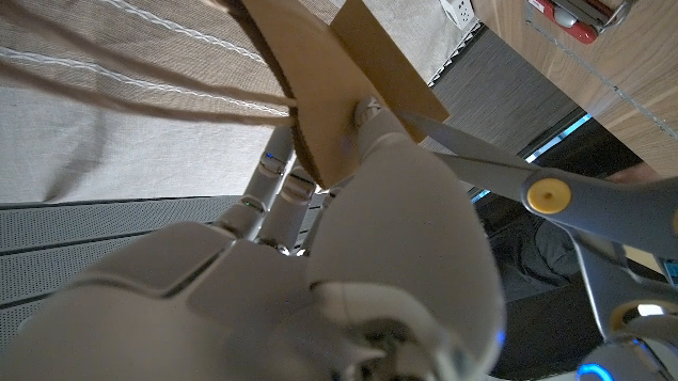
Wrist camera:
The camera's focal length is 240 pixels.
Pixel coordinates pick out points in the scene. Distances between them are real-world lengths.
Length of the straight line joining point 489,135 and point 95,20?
They're about 2.16 m apart.
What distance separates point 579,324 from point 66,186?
Roughly 2.51 m in a straight line.
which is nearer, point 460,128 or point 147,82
Point 147,82 is the nearer one.
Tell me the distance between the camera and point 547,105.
It's about 1.66 m away.
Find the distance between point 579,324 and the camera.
I'd estimate 1.51 m.
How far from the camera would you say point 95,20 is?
I'd estimate 0.36 m.
